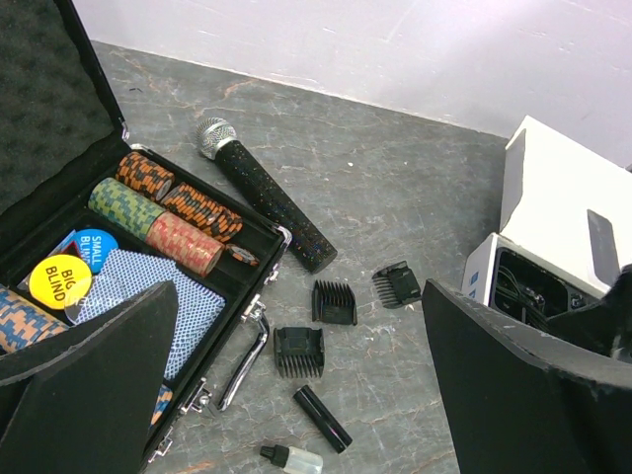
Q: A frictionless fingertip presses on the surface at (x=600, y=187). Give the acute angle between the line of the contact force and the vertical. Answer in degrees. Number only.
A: 53
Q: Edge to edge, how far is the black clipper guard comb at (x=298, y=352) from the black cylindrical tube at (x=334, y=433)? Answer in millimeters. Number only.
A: 14
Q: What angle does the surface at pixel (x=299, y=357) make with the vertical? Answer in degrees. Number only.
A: 80
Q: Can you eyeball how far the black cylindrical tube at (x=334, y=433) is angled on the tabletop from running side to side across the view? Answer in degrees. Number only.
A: 45
